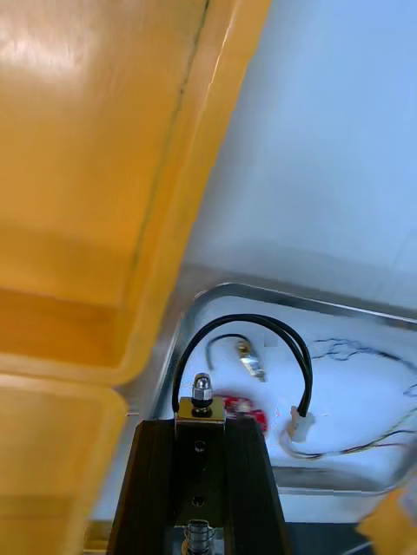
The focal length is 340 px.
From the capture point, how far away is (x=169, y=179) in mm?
205

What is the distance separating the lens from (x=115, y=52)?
0.20 metres

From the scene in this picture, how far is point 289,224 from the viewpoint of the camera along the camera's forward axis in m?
0.28

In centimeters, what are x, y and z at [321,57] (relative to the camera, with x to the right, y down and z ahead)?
(8.0, -14.0, 22.4)

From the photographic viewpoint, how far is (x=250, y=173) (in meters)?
0.25

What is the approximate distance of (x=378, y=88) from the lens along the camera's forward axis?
0.24 m

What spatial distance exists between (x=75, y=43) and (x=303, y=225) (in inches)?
7.92

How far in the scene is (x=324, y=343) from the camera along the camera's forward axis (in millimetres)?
332

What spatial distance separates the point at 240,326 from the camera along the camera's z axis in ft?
1.01

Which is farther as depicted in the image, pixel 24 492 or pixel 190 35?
pixel 24 492

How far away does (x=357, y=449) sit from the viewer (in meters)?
0.42

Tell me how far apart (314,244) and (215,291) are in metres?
0.10

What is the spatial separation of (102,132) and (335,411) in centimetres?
36.6

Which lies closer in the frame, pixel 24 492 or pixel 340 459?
pixel 24 492

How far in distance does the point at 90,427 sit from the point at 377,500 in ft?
1.47

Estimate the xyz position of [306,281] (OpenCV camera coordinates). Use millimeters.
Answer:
(94, 11, 302)

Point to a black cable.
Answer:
[246,317]
